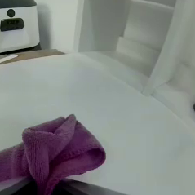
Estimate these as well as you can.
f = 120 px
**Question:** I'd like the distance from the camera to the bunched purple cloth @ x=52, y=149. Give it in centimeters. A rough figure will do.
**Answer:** Around 9 centimeters

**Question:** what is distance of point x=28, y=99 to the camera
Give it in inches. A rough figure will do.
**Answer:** Around 8 inches

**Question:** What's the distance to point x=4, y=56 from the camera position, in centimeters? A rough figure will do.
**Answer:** Around 53 centimeters

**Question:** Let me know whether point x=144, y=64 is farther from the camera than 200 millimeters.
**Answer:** Yes

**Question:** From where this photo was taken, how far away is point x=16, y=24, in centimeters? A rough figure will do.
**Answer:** Around 64 centimeters

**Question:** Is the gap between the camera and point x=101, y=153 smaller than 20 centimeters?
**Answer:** Yes

